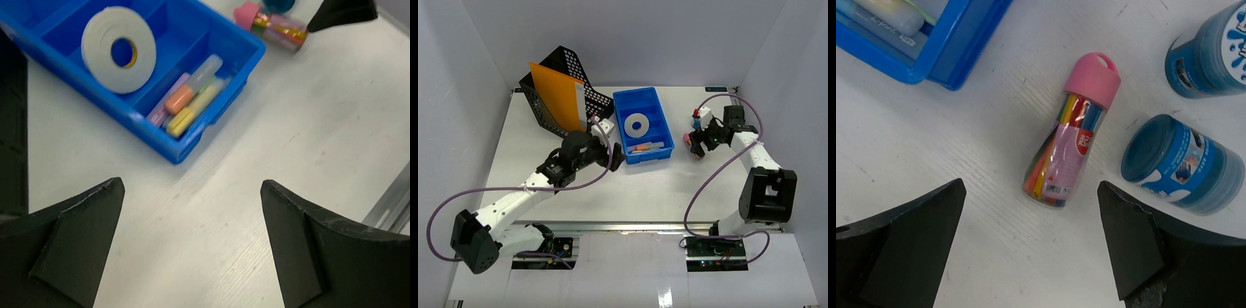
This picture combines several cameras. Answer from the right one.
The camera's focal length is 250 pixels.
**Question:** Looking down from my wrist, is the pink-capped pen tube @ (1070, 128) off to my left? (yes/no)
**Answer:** no

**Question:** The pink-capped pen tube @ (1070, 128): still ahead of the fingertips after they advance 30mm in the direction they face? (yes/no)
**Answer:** yes

